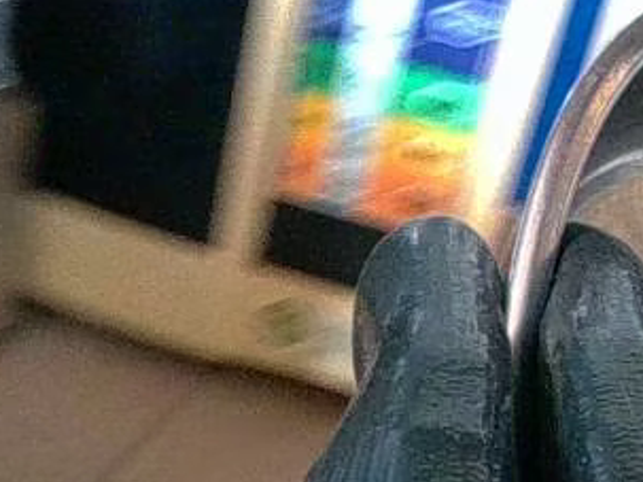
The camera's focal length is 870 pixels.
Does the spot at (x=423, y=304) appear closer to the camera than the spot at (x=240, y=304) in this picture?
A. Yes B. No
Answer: A
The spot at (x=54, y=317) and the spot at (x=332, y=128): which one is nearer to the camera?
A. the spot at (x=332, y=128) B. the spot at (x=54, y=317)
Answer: A
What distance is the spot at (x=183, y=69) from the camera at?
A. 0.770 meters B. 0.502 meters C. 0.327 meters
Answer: C
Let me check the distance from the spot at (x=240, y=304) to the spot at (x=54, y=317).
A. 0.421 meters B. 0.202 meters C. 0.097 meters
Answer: C
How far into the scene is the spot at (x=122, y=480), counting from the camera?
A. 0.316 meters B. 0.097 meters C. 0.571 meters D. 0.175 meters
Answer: A
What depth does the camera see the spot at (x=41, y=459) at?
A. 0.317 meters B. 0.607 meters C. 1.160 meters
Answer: A
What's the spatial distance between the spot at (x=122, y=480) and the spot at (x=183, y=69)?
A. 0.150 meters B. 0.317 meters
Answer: A
